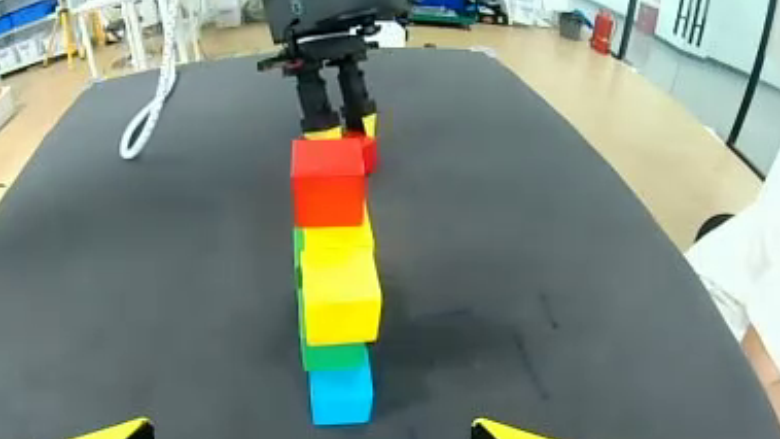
| true distance the yellow cube located at (340,279) to the red cube located at (326,170) | 4.6 cm. |
| width of the red cube located at (326,170) in scene | 3.0 cm. |
| the yellow cube located at (340,279) z-depth | 17.5 cm. |
| the red cube located at (326,170) depth from viewpoint | 17.7 cm. |
